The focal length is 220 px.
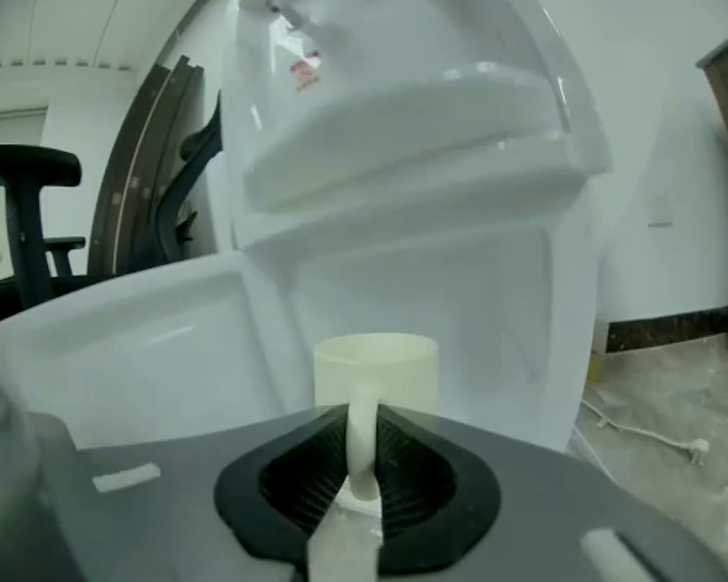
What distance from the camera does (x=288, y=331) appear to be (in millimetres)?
219

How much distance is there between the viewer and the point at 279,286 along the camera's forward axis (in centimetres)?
21.2

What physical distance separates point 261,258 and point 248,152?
10.3cm

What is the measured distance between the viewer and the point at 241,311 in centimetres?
19.4

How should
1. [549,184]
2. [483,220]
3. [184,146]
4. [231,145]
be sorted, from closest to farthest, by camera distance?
1. [549,184]
2. [483,220]
3. [231,145]
4. [184,146]

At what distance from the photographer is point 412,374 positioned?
0.112 m

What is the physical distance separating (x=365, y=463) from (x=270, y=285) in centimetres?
17.4

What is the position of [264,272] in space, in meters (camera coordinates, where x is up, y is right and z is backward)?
(0.019, -0.095, -0.202)

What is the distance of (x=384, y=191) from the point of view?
0.128 m

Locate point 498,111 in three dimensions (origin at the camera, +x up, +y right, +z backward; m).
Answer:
(0.095, 0.069, -0.087)

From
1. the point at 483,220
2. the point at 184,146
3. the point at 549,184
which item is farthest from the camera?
the point at 184,146

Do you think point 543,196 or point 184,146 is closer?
point 543,196

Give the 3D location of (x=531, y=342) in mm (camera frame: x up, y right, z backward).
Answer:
(-39, 131, -144)

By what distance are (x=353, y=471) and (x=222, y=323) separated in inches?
6.87

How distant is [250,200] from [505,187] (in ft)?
0.635

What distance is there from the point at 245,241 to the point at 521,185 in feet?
0.707

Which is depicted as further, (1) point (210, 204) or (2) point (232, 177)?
(1) point (210, 204)

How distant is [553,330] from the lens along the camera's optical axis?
13.5 centimetres

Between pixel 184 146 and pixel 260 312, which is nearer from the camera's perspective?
pixel 260 312

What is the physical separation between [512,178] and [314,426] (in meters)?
0.160

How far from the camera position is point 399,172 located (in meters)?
0.124

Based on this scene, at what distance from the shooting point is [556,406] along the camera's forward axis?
0.137 m

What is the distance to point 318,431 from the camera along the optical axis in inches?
2.95
